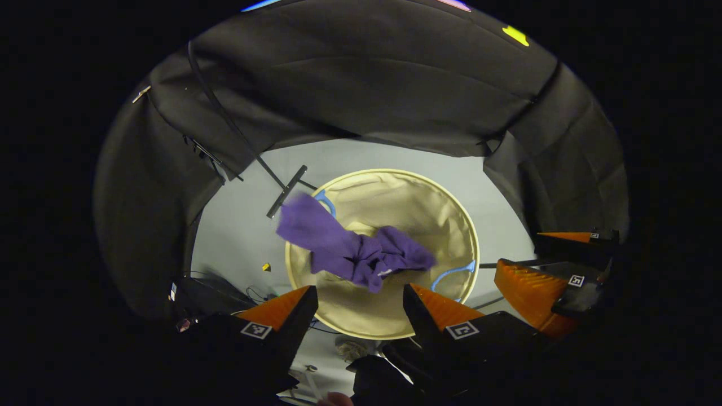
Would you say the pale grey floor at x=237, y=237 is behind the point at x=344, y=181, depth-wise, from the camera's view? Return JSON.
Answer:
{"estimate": true}
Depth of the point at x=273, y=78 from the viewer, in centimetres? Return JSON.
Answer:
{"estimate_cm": 44.4}
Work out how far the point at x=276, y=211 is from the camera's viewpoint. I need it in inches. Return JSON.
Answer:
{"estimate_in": 30.6}
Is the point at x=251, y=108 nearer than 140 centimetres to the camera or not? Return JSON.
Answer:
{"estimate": true}
